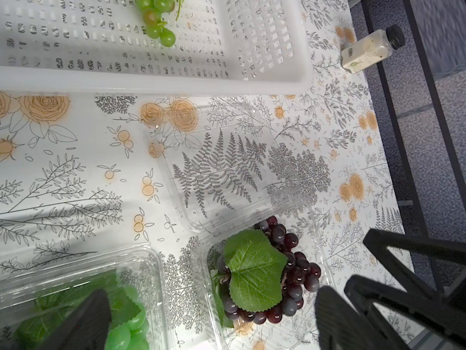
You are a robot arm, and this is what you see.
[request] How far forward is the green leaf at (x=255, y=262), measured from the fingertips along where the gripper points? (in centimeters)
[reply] 13.1 centimeters
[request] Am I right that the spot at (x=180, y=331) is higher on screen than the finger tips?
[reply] nope
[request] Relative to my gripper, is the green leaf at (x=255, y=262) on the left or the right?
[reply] right
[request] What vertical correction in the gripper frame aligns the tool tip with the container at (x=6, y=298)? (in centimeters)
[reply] down 10.2 centimeters
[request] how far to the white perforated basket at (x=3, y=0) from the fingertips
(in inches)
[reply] 12.1 inches
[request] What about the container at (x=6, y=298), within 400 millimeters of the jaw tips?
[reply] yep
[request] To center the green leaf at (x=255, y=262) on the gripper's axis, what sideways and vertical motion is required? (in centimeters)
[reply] right 4.9 centimeters; down 13.2 centimeters
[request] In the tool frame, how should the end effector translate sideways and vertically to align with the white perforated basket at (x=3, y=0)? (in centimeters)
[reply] left 19.3 centimeters; up 9.4 centimeters
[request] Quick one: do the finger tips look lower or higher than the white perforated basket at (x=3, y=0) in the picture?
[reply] lower
